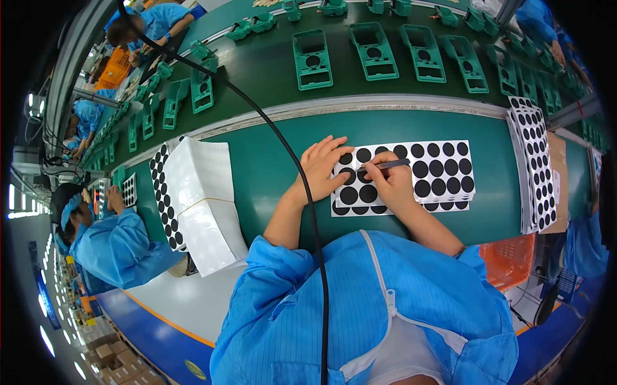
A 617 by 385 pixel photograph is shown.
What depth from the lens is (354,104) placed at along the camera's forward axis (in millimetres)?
387

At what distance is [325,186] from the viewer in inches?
13.72

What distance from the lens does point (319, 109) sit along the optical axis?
0.401 m

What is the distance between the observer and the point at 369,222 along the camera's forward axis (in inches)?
14.91

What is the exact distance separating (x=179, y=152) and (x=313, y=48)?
17.05 inches

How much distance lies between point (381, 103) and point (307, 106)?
0.163m

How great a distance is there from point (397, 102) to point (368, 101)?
0.213ft

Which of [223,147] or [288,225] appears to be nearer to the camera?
[288,225]

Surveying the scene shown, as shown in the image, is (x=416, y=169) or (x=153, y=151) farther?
(x=153, y=151)

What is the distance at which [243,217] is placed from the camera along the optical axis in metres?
0.440

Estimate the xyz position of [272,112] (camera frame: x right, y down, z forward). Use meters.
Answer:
(-0.095, -0.204, 0.424)

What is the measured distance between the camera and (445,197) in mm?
339

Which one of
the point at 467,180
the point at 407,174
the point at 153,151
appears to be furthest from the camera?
the point at 153,151

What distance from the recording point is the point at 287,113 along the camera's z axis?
0.419 meters

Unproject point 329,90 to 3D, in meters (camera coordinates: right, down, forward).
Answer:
(0.041, -0.270, 0.435)

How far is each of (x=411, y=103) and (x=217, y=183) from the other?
465 millimetres

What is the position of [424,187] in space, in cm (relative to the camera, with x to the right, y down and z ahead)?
(21.9, -2.4, 34.7)

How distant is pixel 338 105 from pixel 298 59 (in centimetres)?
16.1

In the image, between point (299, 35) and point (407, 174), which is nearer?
point (407, 174)

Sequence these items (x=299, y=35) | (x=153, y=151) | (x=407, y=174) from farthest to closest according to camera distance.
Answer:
1. (x=153, y=151)
2. (x=299, y=35)
3. (x=407, y=174)

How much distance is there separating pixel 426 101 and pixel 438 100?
1.39 inches

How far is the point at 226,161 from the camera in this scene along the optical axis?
17.32 inches

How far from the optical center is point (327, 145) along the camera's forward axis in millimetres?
373
